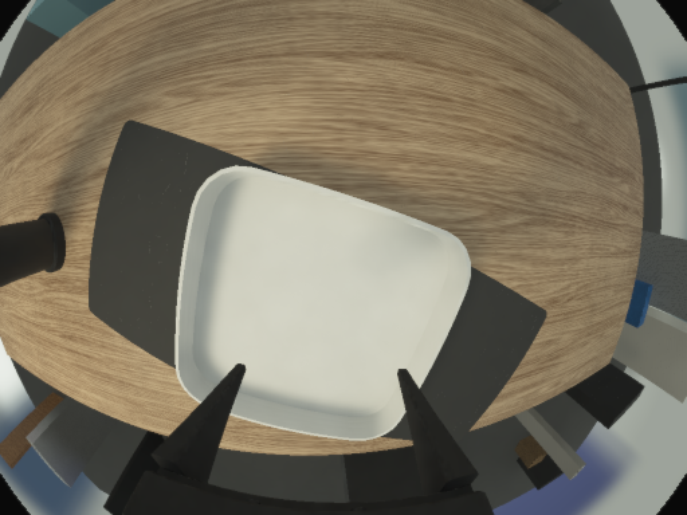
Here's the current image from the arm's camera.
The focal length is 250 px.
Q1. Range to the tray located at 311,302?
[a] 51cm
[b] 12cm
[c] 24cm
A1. c

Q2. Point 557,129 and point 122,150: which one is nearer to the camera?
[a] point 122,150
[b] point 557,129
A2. a

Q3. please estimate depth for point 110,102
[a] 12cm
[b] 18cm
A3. b

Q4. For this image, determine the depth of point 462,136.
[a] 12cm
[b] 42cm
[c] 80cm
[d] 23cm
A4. d

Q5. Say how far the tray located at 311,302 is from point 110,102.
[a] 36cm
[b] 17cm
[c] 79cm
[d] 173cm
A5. a

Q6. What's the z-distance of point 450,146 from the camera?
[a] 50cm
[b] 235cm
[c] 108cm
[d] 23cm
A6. d

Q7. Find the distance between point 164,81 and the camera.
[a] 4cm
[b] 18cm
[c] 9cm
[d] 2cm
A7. b

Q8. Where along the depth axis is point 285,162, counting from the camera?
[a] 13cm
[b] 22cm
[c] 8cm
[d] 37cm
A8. b

